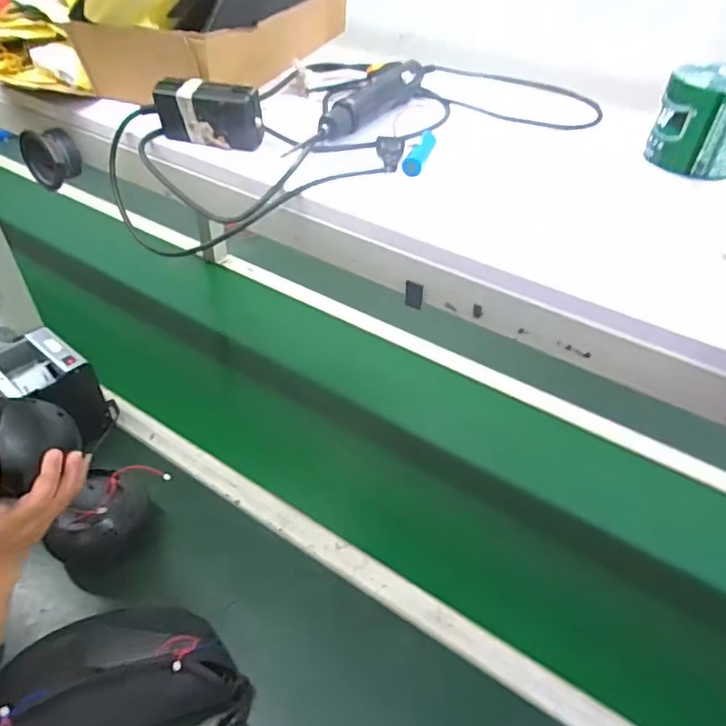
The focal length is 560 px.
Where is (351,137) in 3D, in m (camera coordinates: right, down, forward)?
(-0.012, -0.223, 0.557)

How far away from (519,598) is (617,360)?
887 millimetres

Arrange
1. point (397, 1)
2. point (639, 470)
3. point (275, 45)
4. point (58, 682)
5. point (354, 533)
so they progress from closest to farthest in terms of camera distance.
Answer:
point (58, 682)
point (275, 45)
point (639, 470)
point (354, 533)
point (397, 1)

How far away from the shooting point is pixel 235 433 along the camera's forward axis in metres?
1.318

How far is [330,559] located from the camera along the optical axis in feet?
2.508

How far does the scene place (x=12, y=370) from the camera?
82.6 centimetres

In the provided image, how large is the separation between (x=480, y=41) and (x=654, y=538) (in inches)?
73.54

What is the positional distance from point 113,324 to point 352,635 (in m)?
0.849

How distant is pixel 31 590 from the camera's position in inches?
27.68

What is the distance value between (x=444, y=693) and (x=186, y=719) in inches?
11.50

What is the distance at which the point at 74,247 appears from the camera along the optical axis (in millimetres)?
1242

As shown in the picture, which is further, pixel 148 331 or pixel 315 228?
pixel 148 331

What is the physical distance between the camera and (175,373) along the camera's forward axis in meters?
1.273

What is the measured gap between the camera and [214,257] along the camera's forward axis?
1279mm

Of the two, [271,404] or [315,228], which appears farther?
[271,404]

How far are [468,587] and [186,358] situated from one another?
2.610 ft

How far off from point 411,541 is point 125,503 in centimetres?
70.0

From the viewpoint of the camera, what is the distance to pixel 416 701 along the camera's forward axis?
667mm

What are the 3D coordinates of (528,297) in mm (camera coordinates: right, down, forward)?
(122, -48, 415)

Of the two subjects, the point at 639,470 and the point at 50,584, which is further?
the point at 639,470

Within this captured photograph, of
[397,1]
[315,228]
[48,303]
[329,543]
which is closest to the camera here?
[315,228]

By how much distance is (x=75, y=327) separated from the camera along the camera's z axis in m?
1.195

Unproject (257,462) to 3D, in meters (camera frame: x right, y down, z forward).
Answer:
(-0.249, 0.234, 1.325)
